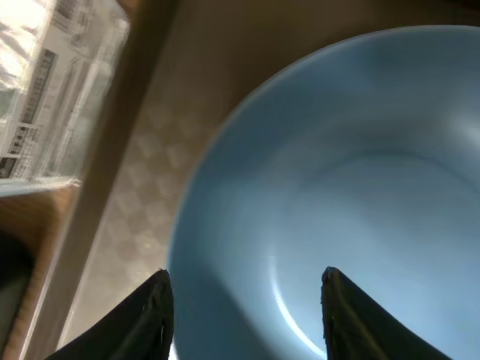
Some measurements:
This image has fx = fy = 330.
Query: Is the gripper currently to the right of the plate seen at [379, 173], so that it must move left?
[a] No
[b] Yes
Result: a
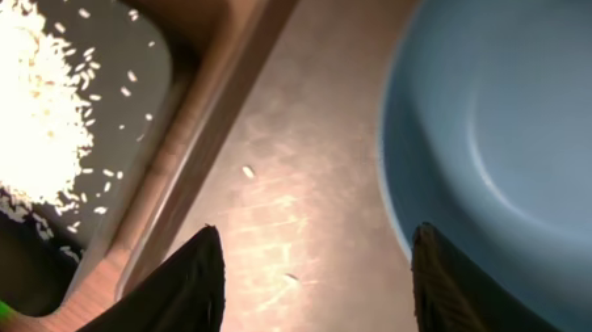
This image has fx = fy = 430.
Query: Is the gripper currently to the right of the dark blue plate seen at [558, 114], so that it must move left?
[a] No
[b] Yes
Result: a
